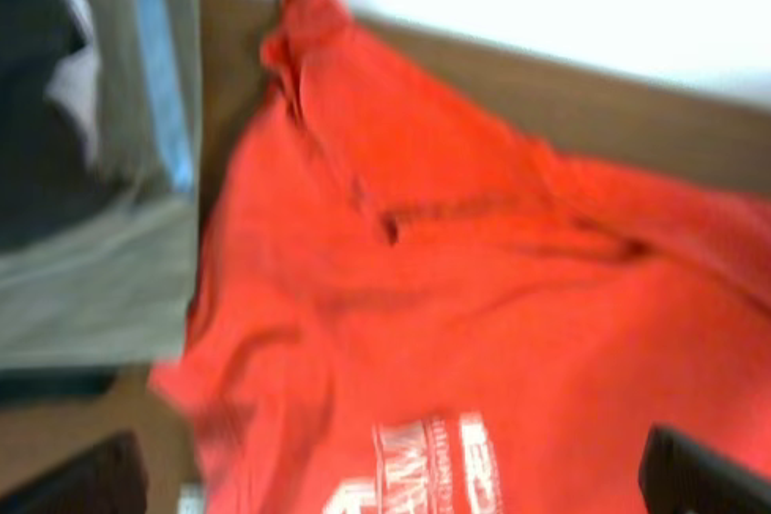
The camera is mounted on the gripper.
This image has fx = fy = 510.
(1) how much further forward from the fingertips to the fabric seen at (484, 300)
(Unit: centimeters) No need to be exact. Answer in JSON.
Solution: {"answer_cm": 20}
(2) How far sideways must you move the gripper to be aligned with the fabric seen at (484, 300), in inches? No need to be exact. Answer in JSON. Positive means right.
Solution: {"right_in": 2}
